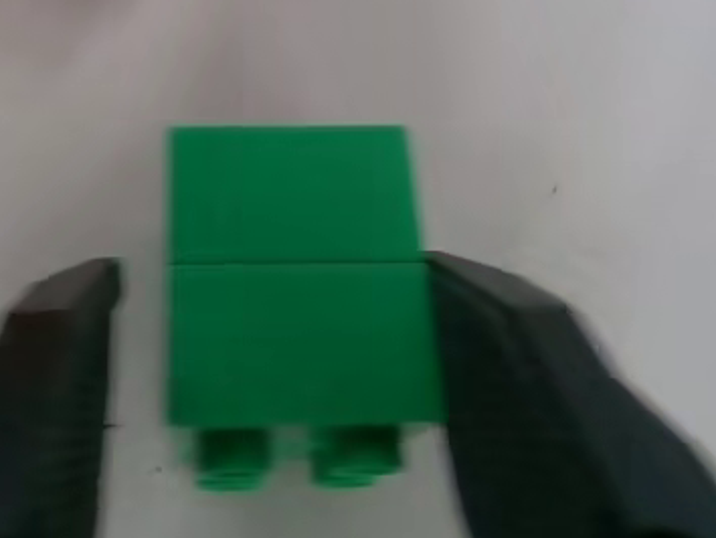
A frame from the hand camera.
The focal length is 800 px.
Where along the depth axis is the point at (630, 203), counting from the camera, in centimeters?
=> 14.1 cm
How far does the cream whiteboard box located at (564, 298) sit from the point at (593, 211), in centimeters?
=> I can't see the cream whiteboard box here.
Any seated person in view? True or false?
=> False
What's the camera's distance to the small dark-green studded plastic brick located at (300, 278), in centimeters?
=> 9.8 cm
